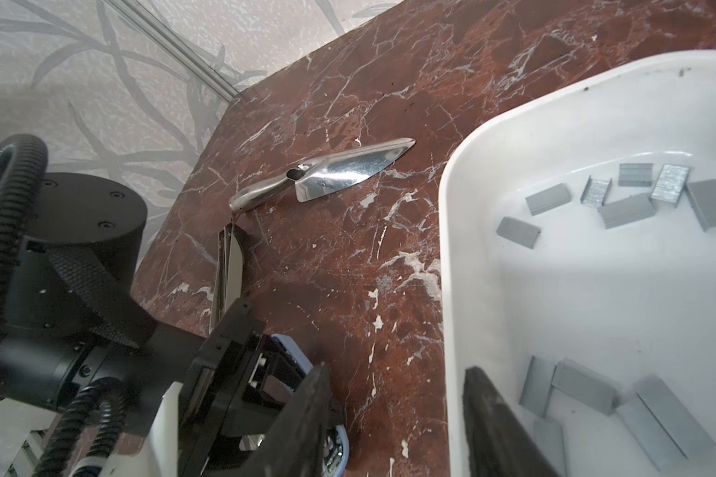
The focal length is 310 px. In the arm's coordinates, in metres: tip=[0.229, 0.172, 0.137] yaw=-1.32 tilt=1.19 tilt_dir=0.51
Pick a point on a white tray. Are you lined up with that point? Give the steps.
White tray: pixel (634, 299)
Where the gripper would land, going straight down: (509, 414)
Offset right in the picture ≈ 0.081 m
Offset up in the picture ≈ 0.046 m
Picture right, in the arm's axes = (cos(yaw), sin(yaw)) = (cos(-1.32), sin(-1.32)) = (0.248, -0.969)
Picture up, in the arm's axes = (-sin(yaw), cos(yaw)) = (0.969, 0.248)
Move = offset right × picture right + offset up × picture up = 0.081 × (0.248, -0.969) + 0.046 × (0.969, 0.248) = (0.065, -0.067) m
Goal = tip + move = (0.229, 0.172) + (0.065, -0.067) = (0.294, 0.105) m
Distance to move = √(0.065² + (-0.067)²) = 0.093 m
Lined up (within 0.02 m)? 0.093 ≥ 0.02, so no
